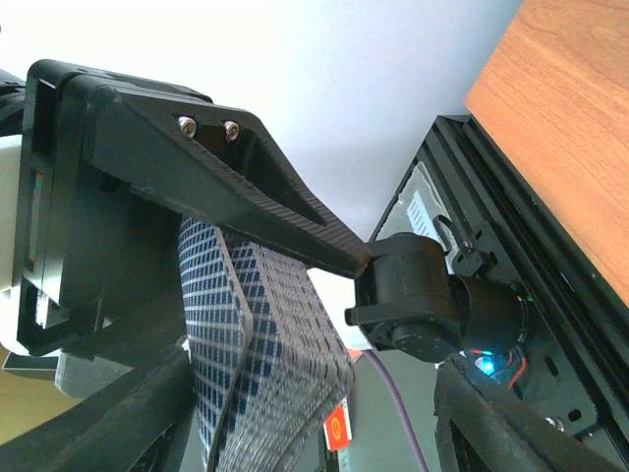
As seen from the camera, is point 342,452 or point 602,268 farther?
point 342,452

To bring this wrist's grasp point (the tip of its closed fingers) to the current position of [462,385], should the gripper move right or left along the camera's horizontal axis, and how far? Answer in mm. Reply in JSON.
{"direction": "right", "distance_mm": 30}

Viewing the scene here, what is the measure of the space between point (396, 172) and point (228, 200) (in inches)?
20.93

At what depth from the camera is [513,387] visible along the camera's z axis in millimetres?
311

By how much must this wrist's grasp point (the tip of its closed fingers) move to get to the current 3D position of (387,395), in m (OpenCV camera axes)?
(0.098, 0.184, 0.425)

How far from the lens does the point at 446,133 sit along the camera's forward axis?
1.652 ft

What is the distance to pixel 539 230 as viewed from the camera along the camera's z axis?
0.35 m

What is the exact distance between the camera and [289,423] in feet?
0.21

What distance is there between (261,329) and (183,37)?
461 millimetres

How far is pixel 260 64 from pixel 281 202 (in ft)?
1.31

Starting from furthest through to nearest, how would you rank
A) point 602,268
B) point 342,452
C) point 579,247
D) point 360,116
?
1. point 342,452
2. point 360,116
3. point 579,247
4. point 602,268

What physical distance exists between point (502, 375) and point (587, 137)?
0.20 metres

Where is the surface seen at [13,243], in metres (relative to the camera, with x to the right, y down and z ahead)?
(-0.094, 0.003, 0.119)

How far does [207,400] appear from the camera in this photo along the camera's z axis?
78mm

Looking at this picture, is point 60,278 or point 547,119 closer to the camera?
point 60,278

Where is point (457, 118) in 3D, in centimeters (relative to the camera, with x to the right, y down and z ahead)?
(19.4, -15.9, 52.3)

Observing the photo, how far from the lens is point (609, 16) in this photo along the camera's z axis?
0.964 feet

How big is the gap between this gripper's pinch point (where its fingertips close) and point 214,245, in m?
0.04

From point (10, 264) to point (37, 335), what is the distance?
29 mm

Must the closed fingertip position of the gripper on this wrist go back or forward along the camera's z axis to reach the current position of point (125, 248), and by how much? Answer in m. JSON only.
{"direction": "forward", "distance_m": 0.032}

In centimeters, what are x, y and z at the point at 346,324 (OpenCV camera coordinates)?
(2.3, 6.5, 28.1)

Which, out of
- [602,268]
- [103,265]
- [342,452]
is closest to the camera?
[103,265]

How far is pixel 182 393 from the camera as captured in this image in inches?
3.49

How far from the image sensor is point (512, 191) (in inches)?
15.55

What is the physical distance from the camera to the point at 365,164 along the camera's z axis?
1.919 ft

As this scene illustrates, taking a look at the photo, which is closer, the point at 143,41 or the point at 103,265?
the point at 103,265

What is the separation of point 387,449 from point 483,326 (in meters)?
0.29
